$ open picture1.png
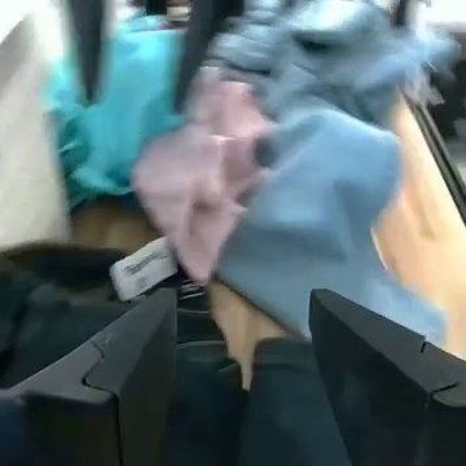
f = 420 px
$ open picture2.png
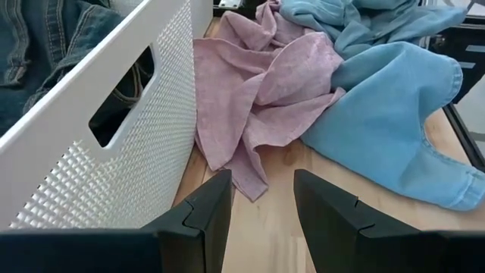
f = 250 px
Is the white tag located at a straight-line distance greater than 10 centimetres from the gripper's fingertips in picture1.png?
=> Yes.
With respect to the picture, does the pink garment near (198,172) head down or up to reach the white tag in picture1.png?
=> Down.
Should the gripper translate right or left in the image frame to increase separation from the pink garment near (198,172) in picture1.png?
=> Right.
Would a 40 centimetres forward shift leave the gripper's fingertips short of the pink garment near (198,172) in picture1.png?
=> No.
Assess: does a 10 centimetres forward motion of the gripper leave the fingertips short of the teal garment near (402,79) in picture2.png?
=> Yes.
